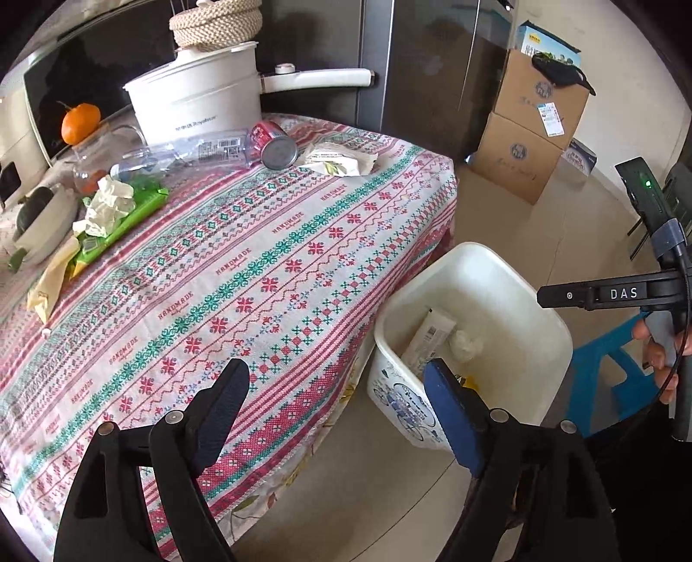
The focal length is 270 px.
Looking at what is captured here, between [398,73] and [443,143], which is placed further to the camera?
[443,143]

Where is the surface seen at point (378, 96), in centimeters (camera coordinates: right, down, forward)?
(7.8, -38.4, 41.6)

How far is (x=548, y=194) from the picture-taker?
980mm

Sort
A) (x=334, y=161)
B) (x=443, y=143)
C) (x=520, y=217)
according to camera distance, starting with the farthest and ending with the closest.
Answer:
(x=520, y=217) → (x=443, y=143) → (x=334, y=161)

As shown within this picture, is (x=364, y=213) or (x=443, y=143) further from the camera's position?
(x=443, y=143)

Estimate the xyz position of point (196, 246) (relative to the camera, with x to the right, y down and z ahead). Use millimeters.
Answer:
(-149, -47, 248)

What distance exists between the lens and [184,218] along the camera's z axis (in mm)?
274

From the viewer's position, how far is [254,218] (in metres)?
0.270

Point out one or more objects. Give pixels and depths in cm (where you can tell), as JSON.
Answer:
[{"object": "flat paper packet", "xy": [337, 160], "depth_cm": 30.7}, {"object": "red can", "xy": [273, 145], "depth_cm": 29.3}, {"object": "green wrapper", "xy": [126, 221], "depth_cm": 25.1}, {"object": "clear plastic bottle", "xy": [190, 151]}, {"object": "worktop", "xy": [268, 277], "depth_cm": 22.8}, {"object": "white pot", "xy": [195, 102], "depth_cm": 25.7}]

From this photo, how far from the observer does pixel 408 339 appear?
411mm

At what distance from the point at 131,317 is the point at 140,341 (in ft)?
0.107

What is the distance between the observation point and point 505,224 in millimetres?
780

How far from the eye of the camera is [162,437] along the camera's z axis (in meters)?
0.055

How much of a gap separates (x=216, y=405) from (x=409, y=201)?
27.6 centimetres

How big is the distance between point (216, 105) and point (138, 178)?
0.516 feet

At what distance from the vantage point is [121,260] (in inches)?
9.38

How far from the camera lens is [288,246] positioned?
0.248 meters

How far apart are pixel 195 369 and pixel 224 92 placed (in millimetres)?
360
